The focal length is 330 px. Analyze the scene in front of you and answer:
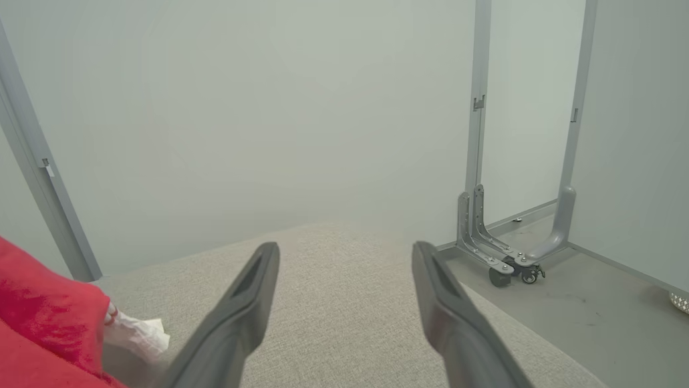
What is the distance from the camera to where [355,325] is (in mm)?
305

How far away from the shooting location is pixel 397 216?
3.086 feet

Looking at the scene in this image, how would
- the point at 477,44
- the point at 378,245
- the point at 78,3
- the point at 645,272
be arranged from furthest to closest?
the point at 477,44 > the point at 645,272 > the point at 78,3 > the point at 378,245

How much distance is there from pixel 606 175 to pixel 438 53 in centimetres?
49.2

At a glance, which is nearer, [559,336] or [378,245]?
[378,245]

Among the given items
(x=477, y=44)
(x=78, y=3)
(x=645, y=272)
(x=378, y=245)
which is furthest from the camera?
(x=477, y=44)

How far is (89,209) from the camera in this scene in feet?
2.159

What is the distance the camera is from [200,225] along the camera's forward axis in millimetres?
748

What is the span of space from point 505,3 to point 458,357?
103.1 cm

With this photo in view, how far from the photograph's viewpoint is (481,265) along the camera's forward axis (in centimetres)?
100.0

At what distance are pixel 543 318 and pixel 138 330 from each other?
0.872 m

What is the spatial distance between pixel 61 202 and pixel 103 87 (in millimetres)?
242

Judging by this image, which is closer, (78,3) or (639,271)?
(78,3)

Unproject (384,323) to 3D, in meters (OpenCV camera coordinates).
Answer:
(0.038, 0.123, 0.307)

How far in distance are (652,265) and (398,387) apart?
801 mm

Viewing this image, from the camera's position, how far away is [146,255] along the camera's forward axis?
720mm

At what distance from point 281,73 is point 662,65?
74.0 cm

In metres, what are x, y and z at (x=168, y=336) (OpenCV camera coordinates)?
(-0.167, 0.135, 0.301)

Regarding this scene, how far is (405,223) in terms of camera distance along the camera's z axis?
95.6cm

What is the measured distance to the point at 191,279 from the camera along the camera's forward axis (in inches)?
15.91

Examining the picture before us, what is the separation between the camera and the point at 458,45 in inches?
34.12

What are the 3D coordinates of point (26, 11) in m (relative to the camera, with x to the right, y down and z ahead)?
(-0.542, -0.313, 0.555)
